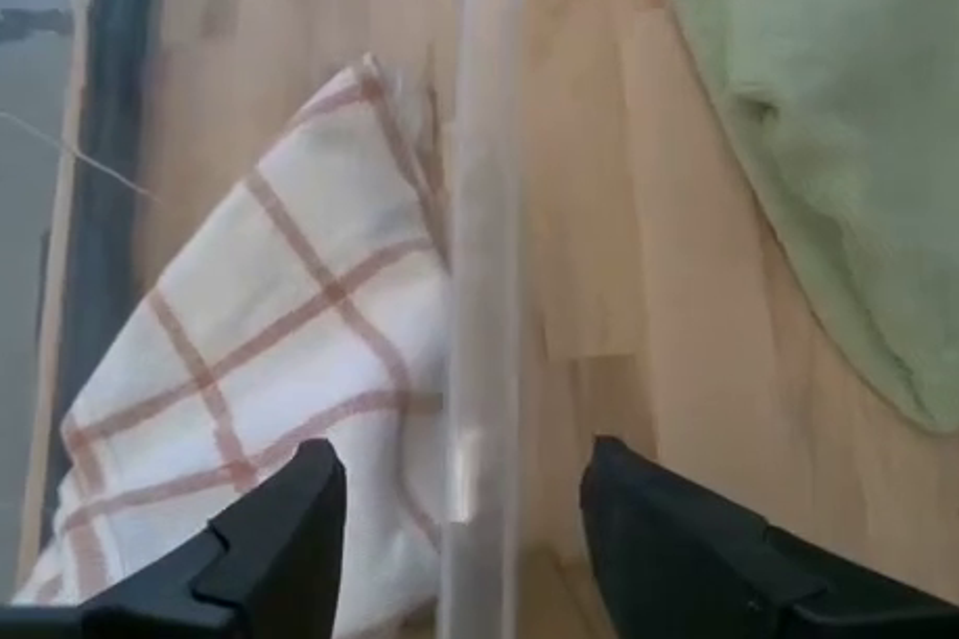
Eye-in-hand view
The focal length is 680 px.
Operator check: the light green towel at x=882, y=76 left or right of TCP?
right
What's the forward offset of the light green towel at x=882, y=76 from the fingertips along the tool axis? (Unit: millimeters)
133
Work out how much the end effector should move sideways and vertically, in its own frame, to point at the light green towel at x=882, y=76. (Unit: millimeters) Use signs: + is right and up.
142, 67
